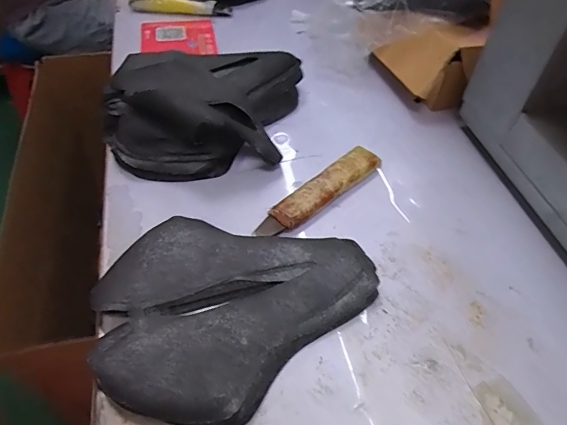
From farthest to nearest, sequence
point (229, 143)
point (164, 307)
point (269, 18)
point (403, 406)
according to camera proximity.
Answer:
1. point (269, 18)
2. point (229, 143)
3. point (164, 307)
4. point (403, 406)

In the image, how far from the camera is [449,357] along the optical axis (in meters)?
0.382

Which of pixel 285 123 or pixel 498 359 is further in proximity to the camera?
pixel 285 123

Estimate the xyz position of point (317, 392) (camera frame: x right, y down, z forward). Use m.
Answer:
(0.029, 0.150, 0.357)

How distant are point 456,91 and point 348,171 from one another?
21.7 cm

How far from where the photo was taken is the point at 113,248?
0.435 m

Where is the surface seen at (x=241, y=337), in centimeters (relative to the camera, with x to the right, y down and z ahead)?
(-3.6, 10.7, 36.4)

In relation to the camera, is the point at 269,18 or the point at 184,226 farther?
the point at 269,18

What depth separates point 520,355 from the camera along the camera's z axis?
15.24 inches

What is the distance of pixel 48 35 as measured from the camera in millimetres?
1192

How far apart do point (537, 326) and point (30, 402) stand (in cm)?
64.8

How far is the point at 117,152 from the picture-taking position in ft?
1.630

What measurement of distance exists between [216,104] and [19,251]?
1222 millimetres

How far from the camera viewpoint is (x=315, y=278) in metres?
0.405

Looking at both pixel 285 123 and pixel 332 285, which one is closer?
pixel 332 285

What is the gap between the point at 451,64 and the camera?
559mm

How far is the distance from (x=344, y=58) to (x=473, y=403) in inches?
20.23

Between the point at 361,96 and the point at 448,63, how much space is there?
0.147 meters

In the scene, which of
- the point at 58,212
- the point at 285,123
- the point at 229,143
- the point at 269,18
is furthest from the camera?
the point at 58,212

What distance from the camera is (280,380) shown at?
1.193 ft

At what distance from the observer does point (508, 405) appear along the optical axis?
1.176 ft

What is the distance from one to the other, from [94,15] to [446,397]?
1150mm

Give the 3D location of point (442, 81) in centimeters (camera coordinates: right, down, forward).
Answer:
(21.4, -17.6, 57.3)
